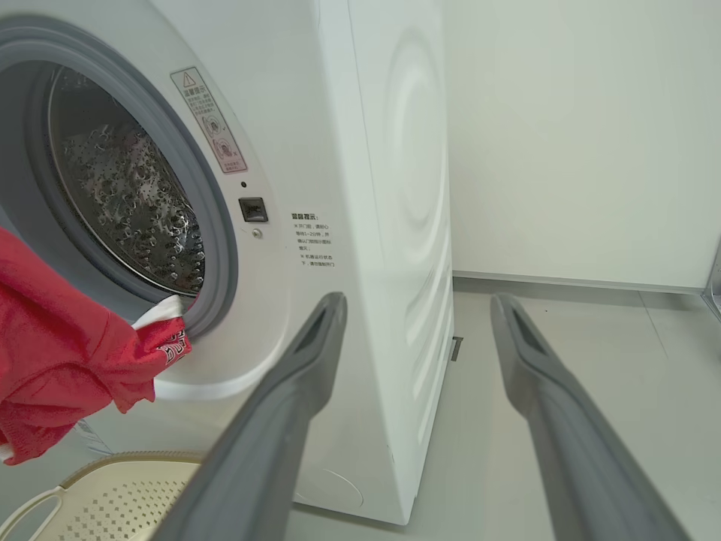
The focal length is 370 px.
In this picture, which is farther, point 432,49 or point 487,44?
point 487,44

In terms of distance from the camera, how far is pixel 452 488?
52.8 centimetres

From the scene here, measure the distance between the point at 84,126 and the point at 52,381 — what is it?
33.6 cm

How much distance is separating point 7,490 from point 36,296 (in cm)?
66.1

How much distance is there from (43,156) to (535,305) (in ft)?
3.150

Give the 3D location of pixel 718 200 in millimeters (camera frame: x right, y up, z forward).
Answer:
(708, 144, 653)

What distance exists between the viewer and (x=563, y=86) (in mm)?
684

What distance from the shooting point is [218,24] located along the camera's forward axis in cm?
26.0

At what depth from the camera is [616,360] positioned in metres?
0.694

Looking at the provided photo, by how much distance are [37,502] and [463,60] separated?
0.958m

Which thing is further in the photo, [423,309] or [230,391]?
[423,309]

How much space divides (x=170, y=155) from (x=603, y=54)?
730 millimetres

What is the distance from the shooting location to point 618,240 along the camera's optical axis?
2.491 feet

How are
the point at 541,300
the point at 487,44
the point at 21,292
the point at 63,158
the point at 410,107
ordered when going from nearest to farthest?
1. the point at 21,292
2. the point at 410,107
3. the point at 63,158
4. the point at 487,44
5. the point at 541,300

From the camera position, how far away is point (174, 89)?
30.8 cm

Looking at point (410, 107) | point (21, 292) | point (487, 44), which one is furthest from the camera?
point (487, 44)

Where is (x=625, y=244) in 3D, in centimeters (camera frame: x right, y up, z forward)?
(58.4, 6.0, 75.7)

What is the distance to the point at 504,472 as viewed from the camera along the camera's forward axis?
535 mm

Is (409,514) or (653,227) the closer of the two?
(409,514)

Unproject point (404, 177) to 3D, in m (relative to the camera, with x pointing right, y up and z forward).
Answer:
(0.048, 0.102, 0.411)

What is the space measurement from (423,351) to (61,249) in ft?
1.591

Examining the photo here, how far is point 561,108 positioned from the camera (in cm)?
70.1

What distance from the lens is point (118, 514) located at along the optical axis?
52.4cm
